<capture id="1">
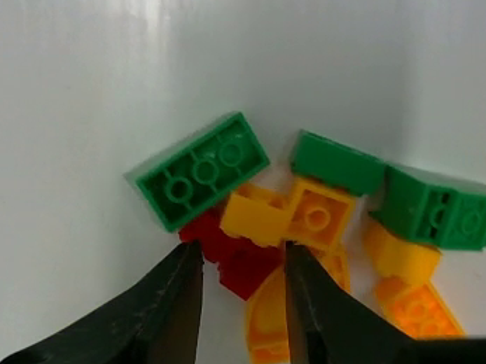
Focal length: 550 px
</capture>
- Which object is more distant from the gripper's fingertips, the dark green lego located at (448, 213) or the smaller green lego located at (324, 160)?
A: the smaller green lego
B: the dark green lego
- B
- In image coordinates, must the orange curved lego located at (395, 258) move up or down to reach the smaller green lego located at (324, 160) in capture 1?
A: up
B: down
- A
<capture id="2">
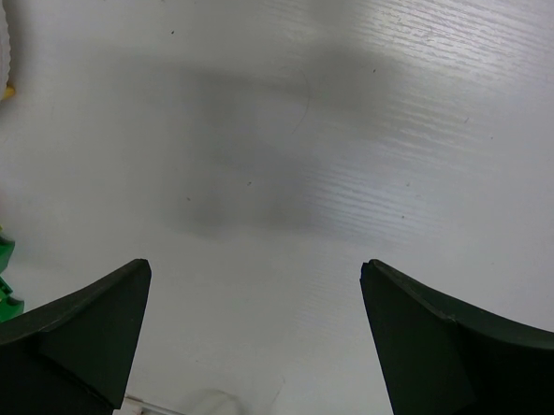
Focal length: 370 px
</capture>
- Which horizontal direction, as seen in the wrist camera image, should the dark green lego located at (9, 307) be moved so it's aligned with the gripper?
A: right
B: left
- A
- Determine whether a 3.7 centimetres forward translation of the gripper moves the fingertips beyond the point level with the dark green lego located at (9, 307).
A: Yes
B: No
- B
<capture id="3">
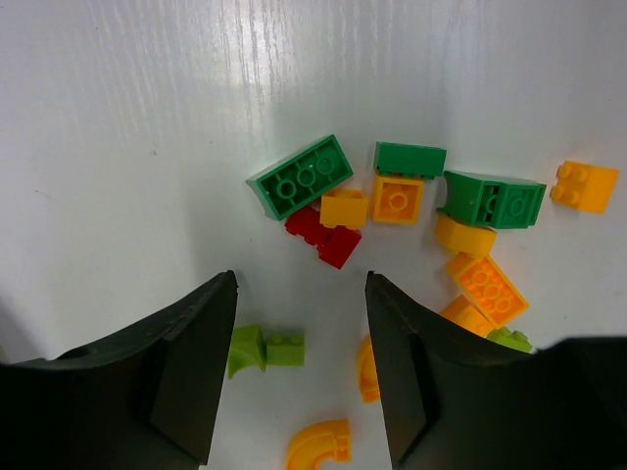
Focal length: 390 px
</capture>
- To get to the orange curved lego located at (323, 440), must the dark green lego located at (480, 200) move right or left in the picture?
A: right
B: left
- B
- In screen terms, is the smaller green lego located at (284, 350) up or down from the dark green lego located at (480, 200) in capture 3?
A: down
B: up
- A
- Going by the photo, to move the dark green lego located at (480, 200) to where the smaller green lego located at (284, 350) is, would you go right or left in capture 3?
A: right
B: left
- B
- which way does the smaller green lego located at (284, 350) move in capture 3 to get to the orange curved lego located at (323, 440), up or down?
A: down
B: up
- A
